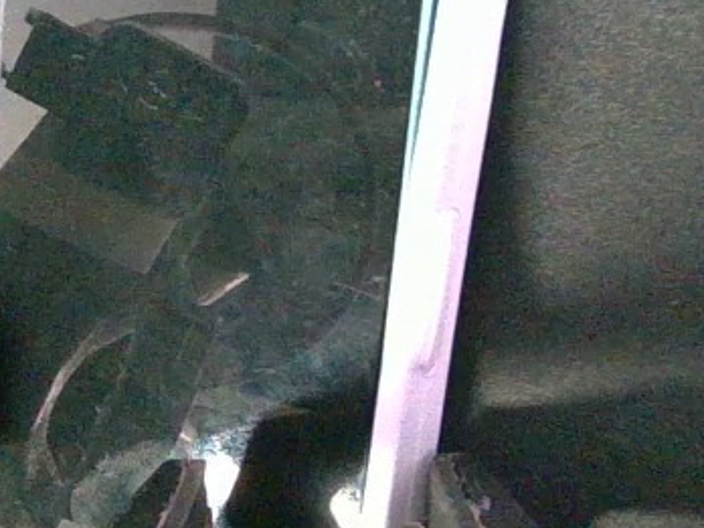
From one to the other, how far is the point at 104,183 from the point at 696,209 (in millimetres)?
75

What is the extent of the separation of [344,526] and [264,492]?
12mm

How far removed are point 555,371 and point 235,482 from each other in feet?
0.14

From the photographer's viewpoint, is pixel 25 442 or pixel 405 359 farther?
pixel 25 442

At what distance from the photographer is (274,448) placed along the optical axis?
0.10 metres

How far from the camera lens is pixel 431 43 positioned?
82 mm

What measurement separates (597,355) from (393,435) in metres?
0.02

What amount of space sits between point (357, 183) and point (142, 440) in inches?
1.89

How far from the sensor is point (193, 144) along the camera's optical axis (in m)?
0.10

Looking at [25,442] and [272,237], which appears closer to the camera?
[272,237]

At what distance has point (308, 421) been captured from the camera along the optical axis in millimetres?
93

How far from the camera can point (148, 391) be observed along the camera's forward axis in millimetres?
106

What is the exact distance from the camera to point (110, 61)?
107 millimetres

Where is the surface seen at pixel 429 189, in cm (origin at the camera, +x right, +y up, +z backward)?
(0.8, 0.8, -8.4)

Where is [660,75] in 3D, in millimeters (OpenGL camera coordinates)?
(32, 20, -83)

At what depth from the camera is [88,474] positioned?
113 mm

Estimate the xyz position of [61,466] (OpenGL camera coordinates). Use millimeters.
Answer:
(-43, -30, -115)

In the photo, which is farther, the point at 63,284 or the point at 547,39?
the point at 63,284

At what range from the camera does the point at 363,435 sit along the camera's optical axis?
0.09 metres

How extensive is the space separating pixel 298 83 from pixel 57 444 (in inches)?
2.58

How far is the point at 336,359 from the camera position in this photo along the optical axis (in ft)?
0.30
